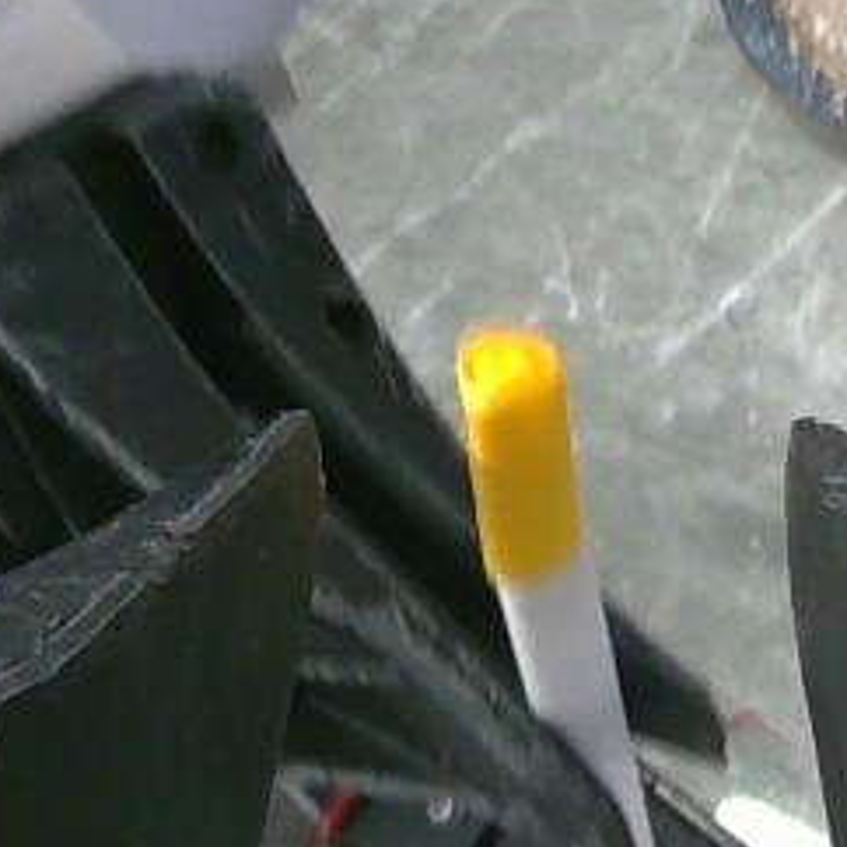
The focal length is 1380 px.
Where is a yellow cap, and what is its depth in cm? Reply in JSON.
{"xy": [509, 365], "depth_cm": 15.2}
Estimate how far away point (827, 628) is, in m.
0.123
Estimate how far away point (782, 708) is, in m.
0.440
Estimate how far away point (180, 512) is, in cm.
11.3
